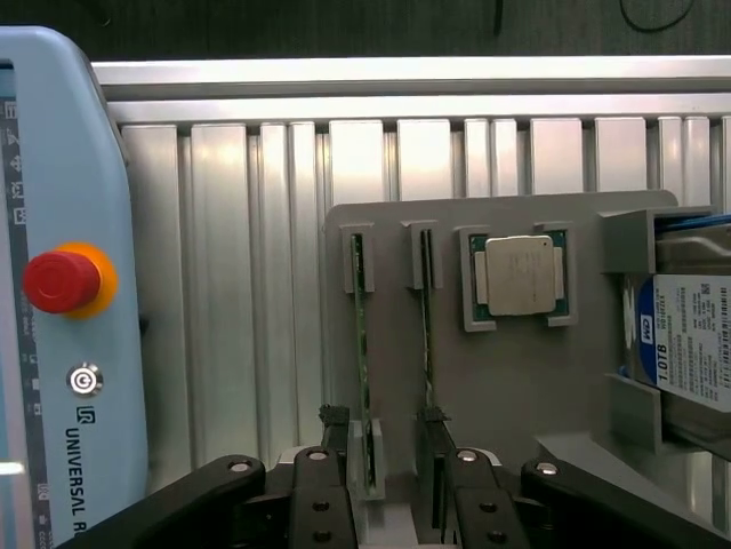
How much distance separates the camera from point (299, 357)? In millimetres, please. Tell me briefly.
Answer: The distance from the camera to point (299, 357) is 264 mm.
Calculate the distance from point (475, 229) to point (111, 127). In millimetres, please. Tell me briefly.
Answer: The actual distance between point (475, 229) and point (111, 127) is close to 197 mm.
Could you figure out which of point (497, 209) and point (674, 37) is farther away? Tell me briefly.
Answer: Seen from the camera, of point (497, 209) and point (674, 37) the further one is point (674, 37).
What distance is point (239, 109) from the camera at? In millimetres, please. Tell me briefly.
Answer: The camera is separated from point (239, 109) by 258 mm.
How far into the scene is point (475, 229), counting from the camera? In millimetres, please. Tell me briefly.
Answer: Point (475, 229) is at a depth of 248 mm.
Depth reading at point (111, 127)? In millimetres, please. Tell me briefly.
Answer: Measured from the camera, point (111, 127) is 225 mm away.
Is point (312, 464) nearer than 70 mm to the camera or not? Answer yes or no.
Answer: No.
